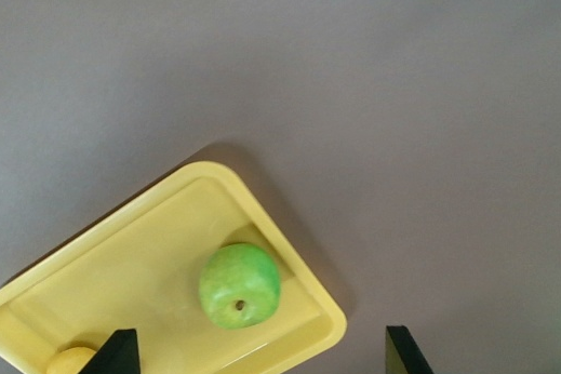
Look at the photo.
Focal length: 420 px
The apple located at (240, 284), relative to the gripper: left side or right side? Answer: left
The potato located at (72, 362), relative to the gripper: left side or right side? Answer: left
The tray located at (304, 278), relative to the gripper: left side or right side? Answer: right
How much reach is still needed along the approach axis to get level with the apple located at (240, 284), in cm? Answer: 22.0 cm
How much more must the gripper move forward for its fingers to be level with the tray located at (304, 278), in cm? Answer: 26.5 cm
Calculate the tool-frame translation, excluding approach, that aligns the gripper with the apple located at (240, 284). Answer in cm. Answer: left 3.3 cm, down 6.0 cm
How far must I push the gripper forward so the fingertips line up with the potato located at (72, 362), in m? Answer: 0.282 m
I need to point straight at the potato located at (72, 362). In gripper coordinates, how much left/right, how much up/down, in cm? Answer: left 22.8 cm, down 17.4 cm
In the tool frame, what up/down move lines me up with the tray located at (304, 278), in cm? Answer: down 7.0 cm
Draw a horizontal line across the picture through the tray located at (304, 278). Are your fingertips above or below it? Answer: below
